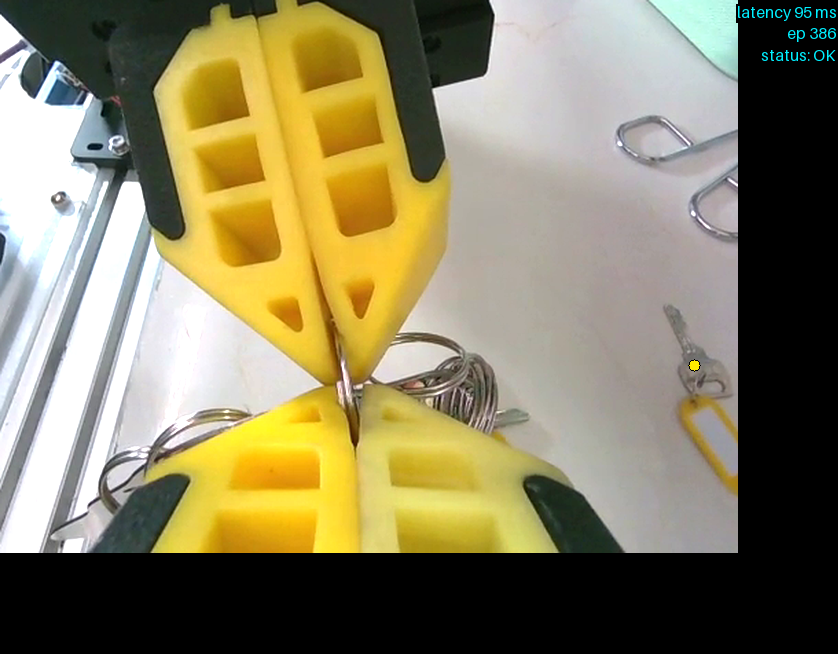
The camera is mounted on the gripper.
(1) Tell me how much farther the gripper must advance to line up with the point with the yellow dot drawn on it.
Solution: 152 millimeters
